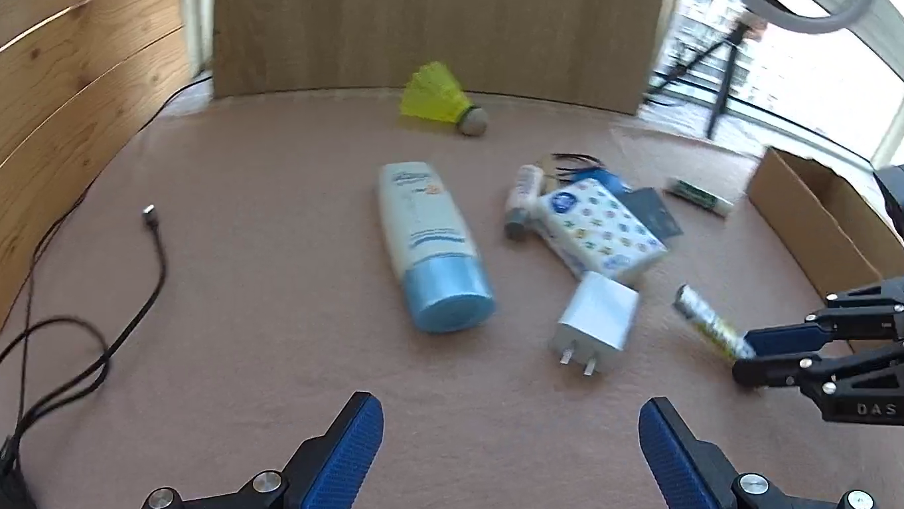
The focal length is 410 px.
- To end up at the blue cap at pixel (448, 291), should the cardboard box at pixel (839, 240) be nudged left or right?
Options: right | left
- left
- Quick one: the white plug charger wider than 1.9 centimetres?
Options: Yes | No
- Yes
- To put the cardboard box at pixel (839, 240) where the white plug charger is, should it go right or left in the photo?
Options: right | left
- left
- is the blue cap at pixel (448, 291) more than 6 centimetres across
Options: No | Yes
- No
